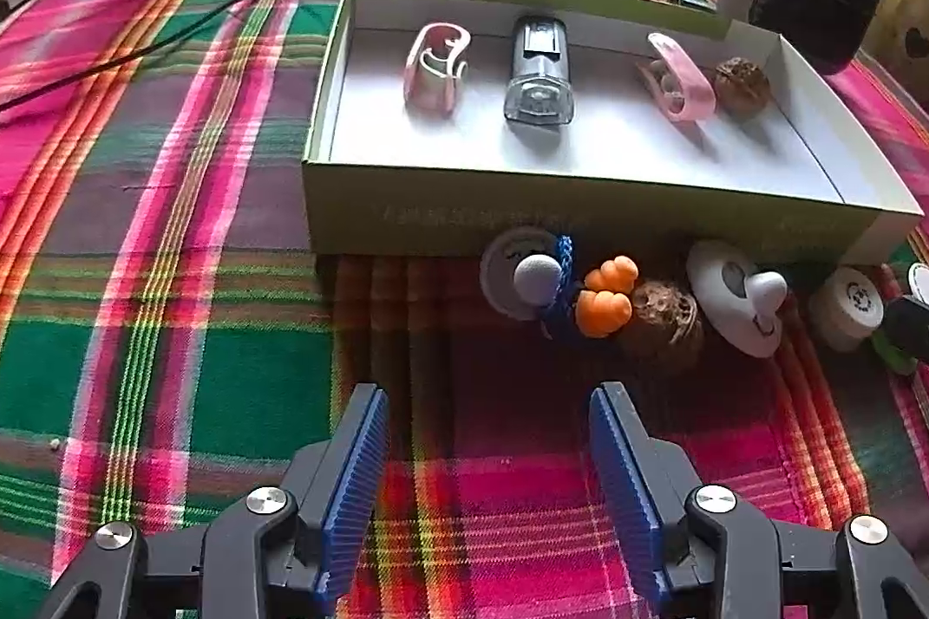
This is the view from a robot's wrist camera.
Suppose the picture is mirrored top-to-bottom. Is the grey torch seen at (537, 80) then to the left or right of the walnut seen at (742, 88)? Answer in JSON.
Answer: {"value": "left"}
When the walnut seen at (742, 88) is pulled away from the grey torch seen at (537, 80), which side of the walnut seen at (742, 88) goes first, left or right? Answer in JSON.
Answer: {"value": "right"}
